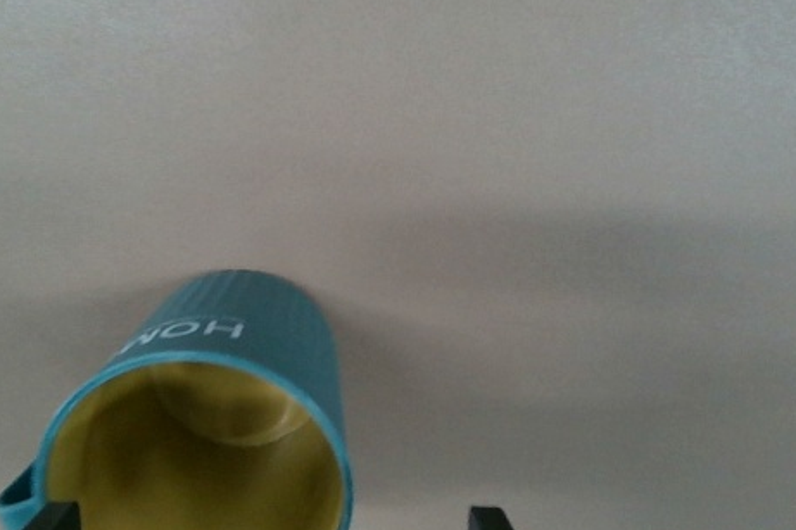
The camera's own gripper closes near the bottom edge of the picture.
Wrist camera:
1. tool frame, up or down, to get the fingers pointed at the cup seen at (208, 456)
It's down.
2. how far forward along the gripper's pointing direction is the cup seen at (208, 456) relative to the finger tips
The cup seen at (208, 456): 9.6cm.
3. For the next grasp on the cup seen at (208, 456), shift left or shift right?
left
